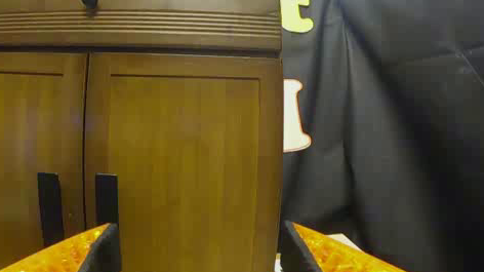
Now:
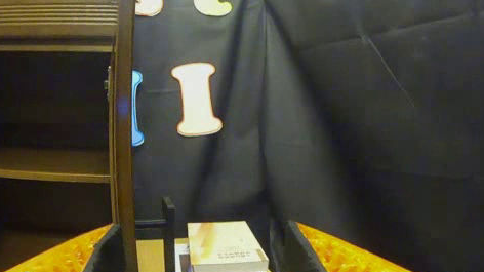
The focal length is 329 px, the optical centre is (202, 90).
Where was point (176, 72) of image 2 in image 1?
hidden
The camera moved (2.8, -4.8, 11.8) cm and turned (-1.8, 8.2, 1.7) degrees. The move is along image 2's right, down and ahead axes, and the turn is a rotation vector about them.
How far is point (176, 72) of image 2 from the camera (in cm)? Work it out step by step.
Same point in image 1: hidden, so can't triangulate
Depth by eye ≈ 128.9 cm
